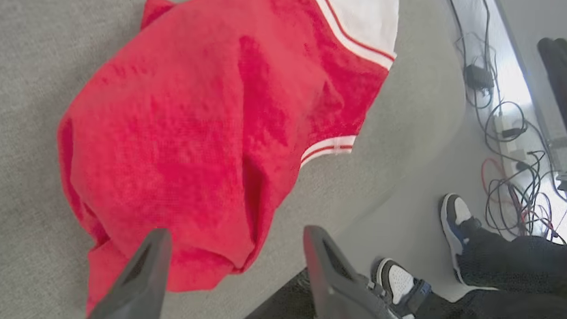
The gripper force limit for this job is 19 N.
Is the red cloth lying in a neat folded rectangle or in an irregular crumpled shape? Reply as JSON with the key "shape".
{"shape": "irregular crumpled"}
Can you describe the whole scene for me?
A crumpled red cloth item with white striped trim lies on a grey surface, with two dark gripper fingers at the bottom of the view. Someone in dark trousers and black and white shoes is standing nearby. Tangled cables lie off to the right.
I need to know which of the spot at 40,28 and the garment located at 211,121 is farther from the camera.
the spot at 40,28
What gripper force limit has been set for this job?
The gripper force limit is 19 N.
Find the distance between the spot at 184,105 and the camera.
0.159 m
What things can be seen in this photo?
The photo shows a red and white cloth item, two dark gripper fingers, a person's legs and shoes, and a tangle of cables.
